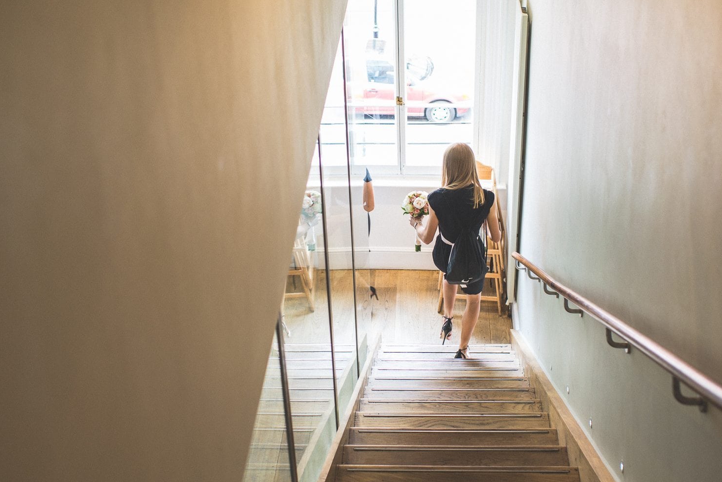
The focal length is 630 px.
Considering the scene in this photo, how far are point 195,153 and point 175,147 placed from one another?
4.3 inches

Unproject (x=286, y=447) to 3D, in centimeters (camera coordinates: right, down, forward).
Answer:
(-30, 83, 255)

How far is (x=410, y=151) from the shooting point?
804 centimetres

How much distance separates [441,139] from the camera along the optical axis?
794cm

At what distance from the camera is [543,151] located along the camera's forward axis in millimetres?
4760

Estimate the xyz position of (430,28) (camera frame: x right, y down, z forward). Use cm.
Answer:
(83, -256, 746)

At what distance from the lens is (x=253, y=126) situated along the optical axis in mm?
1838

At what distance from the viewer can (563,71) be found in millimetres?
4087

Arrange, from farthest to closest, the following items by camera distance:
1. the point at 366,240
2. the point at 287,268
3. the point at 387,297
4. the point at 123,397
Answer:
the point at 387,297, the point at 366,240, the point at 287,268, the point at 123,397

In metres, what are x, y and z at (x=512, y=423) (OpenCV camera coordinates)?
(1.00, 1.20, 4.14)

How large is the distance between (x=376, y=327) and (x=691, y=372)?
4821mm

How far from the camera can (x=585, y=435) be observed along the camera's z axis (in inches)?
138

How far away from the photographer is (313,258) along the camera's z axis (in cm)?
323

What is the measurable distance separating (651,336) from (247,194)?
1.77 m

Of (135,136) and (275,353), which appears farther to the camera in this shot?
(275,353)

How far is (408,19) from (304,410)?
227 inches

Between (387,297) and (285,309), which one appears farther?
(387,297)

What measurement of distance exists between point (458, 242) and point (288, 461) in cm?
279

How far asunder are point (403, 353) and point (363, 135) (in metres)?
3.14

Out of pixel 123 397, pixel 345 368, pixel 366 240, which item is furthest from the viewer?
pixel 366 240

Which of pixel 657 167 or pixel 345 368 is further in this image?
pixel 345 368

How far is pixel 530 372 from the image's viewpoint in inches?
194

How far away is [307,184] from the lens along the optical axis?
8.72 feet
